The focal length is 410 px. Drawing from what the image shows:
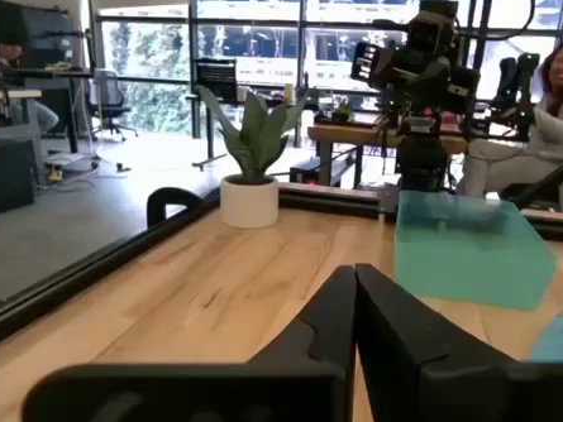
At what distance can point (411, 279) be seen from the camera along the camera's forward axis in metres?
0.503

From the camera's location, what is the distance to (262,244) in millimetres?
627

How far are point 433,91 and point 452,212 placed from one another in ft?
0.696

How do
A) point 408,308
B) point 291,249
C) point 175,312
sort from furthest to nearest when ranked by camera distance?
1. point 291,249
2. point 175,312
3. point 408,308

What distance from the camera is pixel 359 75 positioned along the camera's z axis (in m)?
0.651

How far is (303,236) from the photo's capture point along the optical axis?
0.662 meters

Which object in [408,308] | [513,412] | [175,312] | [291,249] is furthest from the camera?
[291,249]

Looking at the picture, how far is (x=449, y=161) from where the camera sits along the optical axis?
688 mm

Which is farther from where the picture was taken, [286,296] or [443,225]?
[443,225]

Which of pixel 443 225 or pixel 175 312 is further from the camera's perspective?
pixel 443 225

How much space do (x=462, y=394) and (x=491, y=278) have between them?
49.0 cm

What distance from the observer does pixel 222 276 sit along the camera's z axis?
0.526m

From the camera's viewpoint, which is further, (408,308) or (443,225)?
(443,225)

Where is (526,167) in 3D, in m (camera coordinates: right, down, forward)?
(1.138, -0.203, 1.808)

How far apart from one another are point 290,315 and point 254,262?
133 millimetres

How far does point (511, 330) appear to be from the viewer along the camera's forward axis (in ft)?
1.442

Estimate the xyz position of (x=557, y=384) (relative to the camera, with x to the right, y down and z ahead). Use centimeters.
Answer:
(2.4, 1.5, 3.3)

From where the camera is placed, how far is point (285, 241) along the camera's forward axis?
2.106 feet

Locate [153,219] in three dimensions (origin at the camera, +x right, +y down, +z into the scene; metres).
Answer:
(-0.227, 0.015, 0.753)

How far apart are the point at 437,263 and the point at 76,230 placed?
2803 millimetres

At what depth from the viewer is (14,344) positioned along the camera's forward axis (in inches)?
15.28

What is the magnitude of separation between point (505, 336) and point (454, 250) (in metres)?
0.108

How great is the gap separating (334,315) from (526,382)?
0.140ft
